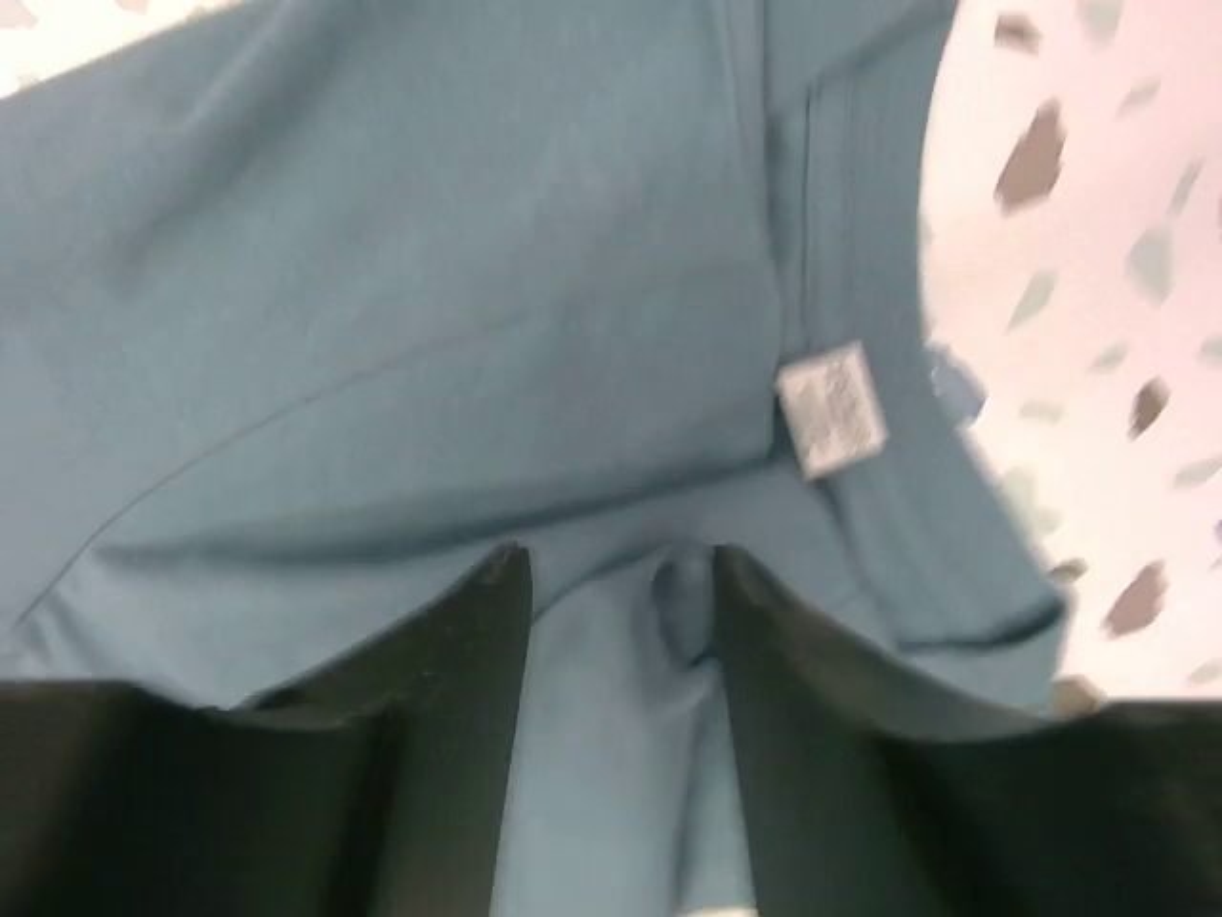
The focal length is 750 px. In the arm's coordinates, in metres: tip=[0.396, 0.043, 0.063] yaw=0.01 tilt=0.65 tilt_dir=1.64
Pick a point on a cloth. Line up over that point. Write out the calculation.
Cloth: at (388, 287)
Spot straight below the gripper: (629, 498)
Gap right in the picture ≈ -0.058 m
Gap up in the picture ≈ 0.054 m
Picture right, in the arm's axes = (cos(yaw), sin(yaw)) = (cos(0.01), sin(0.01)) = (1.000, 0.010)
Picture up, in the arm's axes = (-sin(yaw), cos(yaw)) = (-0.010, 1.000)
Move = gap right * picture right + gap up * picture up = -0.058 * (1.000, 0.010) + 0.054 * (-0.010, 1.000) = (-0.059, 0.053) m
New position = tip + move = (0.396, 0.043) + (-0.059, 0.053) = (0.337, 0.096) m
Length of the move = sqrt((-0.059)^2 + 0.053^2) = 0.079 m
Lined up before the move (within 0.02 m)? 0.079 >= 0.02, so no
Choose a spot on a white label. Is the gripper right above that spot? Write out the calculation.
White label: at (829, 402)
Spot straight below the gripper: (629, 498)
Gap right in the picture ≈ 0.048 m
Gap up in the picture ≈ 0.027 m
Picture right, in the arm's axes = (cos(yaw), sin(yaw)) = (cos(0.01), sin(0.01)) = (1.000, 0.010)
Picture up, in the arm's axes = (-sin(yaw), cos(yaw)) = (-0.010, 1.000)
Move = gap right * picture right + gap up * picture up = 0.048 * (1.000, 0.010) + 0.027 * (-0.010, 1.000) = (0.048, 0.027) m
New position = tip + move = (0.396, 0.043) + (0.048, 0.027) = (0.444, 0.070) m
Length of the move = sqrt(0.048^2 + 0.027^2) = 0.055 m
Lined up (within 0.02 m)? 0.055 >= 0.02, so no
